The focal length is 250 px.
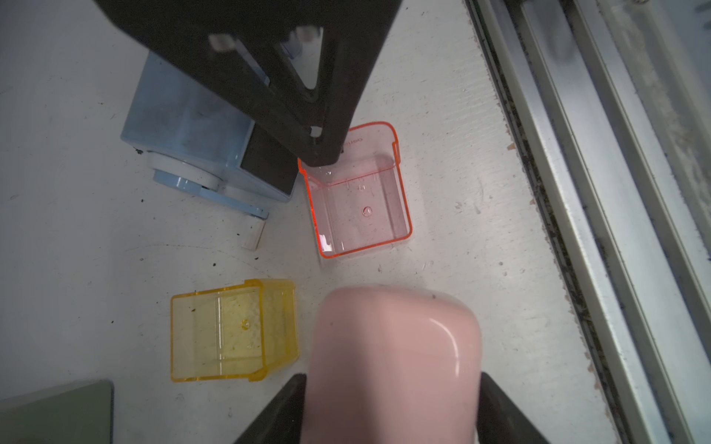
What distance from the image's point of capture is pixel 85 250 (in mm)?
187

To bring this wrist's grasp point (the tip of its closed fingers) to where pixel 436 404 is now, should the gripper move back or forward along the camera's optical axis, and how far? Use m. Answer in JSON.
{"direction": "back", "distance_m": 0.023}

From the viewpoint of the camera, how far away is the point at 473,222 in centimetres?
15.0

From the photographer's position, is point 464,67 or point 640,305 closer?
point 640,305

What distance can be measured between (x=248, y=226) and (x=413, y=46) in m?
0.160

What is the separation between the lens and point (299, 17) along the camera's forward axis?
56 mm

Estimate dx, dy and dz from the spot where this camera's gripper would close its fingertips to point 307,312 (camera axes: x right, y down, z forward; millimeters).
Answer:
(-43, -6, 61)

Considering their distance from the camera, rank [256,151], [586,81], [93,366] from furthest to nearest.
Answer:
[93,366] > [586,81] > [256,151]

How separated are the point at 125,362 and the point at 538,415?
26.3cm

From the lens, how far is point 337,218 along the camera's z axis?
0.528 feet

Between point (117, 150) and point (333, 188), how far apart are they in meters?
0.181

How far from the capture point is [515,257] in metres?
0.145

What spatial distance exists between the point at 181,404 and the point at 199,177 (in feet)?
0.452

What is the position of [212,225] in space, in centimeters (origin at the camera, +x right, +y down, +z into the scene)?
(-11.5, -0.7, 17.4)

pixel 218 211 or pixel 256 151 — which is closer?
pixel 256 151

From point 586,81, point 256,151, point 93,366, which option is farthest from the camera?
point 93,366

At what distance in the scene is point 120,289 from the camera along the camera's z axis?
0.179 m

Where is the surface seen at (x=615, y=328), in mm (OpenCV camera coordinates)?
(127, 45, 132)

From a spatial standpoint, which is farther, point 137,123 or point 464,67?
point 464,67

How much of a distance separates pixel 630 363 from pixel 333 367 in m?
0.157

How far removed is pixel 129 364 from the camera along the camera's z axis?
0.560 feet

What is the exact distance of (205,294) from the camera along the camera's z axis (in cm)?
16.8

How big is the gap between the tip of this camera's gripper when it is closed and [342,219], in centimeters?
9.2

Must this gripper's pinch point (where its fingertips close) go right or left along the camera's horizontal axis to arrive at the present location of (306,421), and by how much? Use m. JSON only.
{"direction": "left", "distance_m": 0.022}

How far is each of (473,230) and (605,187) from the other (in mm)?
75

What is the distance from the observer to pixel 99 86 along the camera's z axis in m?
0.205

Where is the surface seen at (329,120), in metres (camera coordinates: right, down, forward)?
(-0.017, -0.041, 0.093)
